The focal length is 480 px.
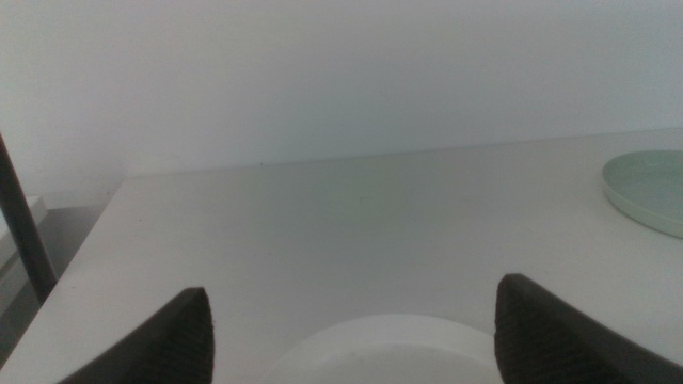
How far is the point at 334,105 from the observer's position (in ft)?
2.08

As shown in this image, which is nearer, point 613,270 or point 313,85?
point 613,270

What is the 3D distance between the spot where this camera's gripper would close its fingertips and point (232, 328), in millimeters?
282

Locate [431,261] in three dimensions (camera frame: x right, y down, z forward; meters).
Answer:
(0.083, 0.064, 0.441)

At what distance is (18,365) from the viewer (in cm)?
35.0

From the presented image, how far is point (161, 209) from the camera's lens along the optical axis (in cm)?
56.5

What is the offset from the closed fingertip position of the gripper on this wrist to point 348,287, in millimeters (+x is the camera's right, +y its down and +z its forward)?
(3, 51, 294)

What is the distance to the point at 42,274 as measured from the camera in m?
0.43

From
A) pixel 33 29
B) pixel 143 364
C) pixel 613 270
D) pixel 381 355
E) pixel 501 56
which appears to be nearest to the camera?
pixel 143 364

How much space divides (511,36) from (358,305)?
426 millimetres

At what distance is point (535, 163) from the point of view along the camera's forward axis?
2.050 ft

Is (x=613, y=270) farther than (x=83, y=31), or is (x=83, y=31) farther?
(x=83, y=31)

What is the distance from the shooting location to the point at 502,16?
0.61 meters

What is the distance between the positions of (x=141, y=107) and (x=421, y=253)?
0.39 metres

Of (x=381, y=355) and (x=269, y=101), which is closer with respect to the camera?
(x=381, y=355)

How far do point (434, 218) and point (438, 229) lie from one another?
0.99 inches

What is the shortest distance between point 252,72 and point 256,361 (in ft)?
1.23

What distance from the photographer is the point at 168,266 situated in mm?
457

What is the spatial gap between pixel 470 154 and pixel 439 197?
14.4cm

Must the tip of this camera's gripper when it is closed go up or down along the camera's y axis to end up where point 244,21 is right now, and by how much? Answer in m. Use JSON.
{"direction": "up", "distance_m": 0.232}

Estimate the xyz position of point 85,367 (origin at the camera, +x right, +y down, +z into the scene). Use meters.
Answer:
(-0.043, 0.030, 0.083)

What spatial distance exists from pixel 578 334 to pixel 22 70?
0.66 meters

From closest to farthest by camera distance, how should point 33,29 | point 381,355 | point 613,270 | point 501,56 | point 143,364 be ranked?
point 143,364
point 381,355
point 613,270
point 33,29
point 501,56

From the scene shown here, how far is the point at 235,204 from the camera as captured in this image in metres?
0.57

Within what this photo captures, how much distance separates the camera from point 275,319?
15.07 inches

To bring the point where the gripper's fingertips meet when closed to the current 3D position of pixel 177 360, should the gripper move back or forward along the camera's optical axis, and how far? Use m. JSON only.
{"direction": "back", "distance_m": 0.023}

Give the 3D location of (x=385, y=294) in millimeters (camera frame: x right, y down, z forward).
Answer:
(37, 86, 402)
